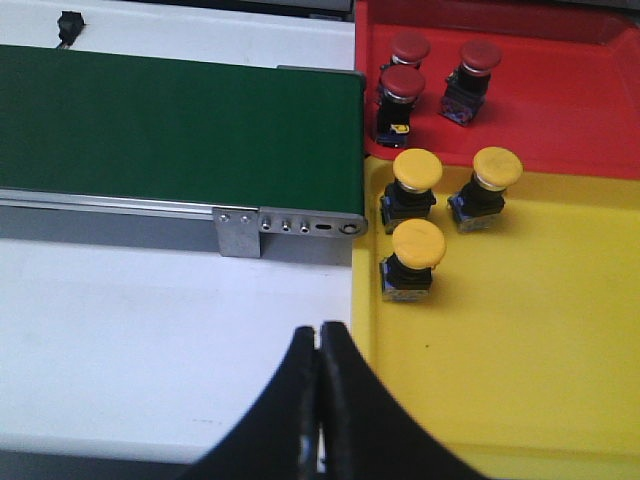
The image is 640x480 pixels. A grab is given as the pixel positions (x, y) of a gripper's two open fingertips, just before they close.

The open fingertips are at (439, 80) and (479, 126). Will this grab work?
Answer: No

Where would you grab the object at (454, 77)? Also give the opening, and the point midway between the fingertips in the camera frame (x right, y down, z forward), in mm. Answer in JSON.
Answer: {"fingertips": [[441, 69], [501, 88]], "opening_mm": 58, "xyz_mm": [148, -143, 474]}

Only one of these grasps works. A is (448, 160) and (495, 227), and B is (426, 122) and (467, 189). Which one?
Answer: A

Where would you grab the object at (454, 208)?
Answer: [[452, 172], [519, 204]]

